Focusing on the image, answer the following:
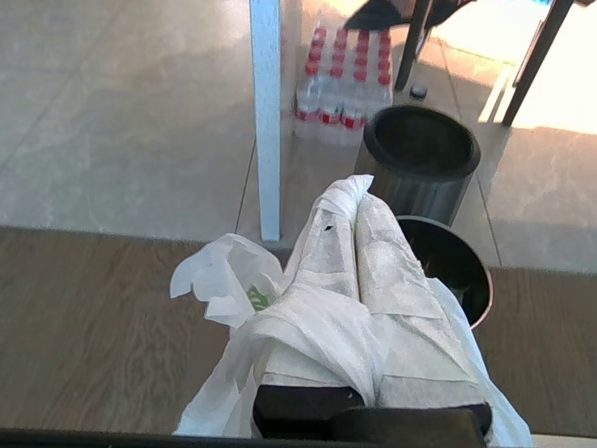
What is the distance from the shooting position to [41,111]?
1.251m

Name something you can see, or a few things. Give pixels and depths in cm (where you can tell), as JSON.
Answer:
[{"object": "trash bag", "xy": [220, 287]}, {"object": "steel bin", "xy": [476, 297], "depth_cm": 59.0}]

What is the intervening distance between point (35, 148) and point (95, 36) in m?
0.622

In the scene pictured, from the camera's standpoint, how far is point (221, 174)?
112.2 centimetres

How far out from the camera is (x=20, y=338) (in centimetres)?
81.7

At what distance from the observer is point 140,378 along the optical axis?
77.9cm

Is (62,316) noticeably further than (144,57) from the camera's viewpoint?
No

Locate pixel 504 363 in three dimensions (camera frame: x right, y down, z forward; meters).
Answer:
(0.401, 0.272, 0.823)

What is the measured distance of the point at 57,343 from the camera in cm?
81.3

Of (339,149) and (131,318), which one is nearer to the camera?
(131,318)

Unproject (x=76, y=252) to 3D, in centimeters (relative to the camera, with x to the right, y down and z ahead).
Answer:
(-48.5, 6.2, 94.1)

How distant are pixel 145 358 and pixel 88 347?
11.2 centimetres

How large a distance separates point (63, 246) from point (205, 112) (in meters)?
0.567

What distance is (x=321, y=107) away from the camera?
3.681 ft

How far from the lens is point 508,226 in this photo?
103.9 cm

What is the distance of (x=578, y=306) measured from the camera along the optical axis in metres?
0.906

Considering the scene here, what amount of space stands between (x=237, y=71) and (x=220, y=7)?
46.8 centimetres

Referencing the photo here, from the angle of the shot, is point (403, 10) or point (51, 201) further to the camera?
point (403, 10)
